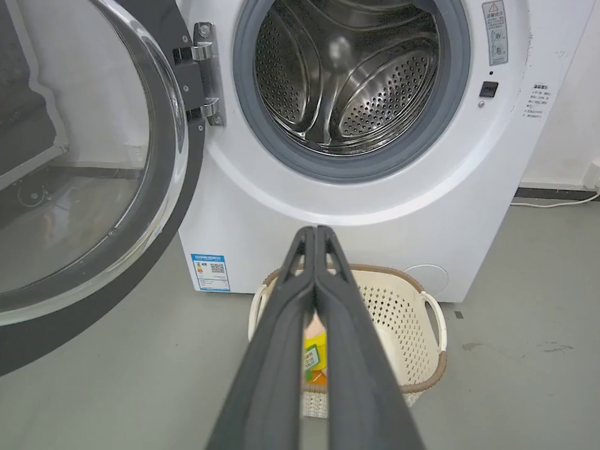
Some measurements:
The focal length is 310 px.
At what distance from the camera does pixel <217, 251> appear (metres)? 0.622
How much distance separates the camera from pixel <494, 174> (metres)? 0.471
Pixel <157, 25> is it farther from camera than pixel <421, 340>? no
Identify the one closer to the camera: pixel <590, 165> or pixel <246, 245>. pixel <246, 245>
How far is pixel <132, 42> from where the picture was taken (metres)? 0.265
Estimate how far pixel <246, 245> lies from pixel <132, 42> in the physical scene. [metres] 0.398
